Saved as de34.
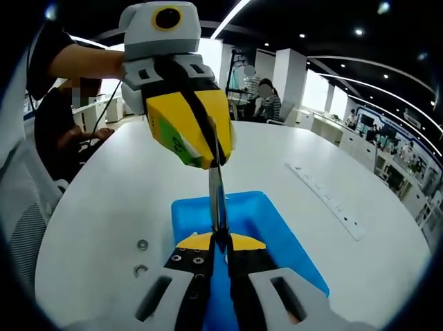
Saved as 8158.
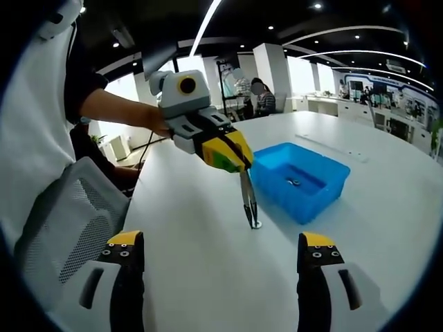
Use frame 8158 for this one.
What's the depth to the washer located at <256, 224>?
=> about 18.8 centimeters
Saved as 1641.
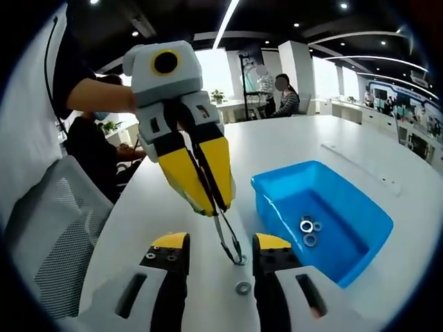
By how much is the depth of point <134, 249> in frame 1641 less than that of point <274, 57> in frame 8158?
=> 298.8 centimeters
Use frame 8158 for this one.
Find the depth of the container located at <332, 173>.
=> about 20.6 centimeters
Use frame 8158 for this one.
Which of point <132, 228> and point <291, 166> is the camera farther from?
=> point <291, 166>
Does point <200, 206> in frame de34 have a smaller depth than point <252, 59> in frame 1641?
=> yes
